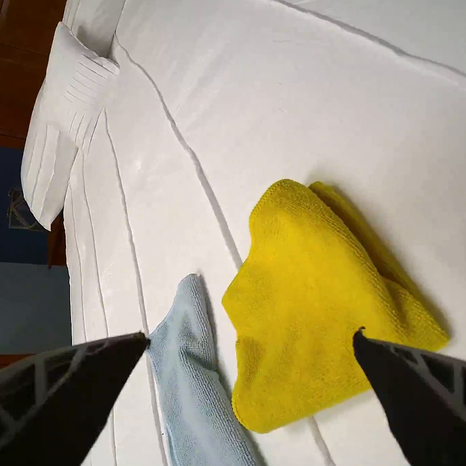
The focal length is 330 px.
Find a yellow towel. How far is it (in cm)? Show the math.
Location: (319, 278)
Edge pixels: (250, 215), (353, 396)
Size in the image = √((353 - 250)² + (396 - 215)²) = 208 px
True size ≈ 13.1 cm
Distance from the camera = focal length · true size / size in the image = 330 · 13.1 / 208 = 20.8 cm
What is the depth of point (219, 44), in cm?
43.2
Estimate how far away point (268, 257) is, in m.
0.254
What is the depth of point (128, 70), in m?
0.828
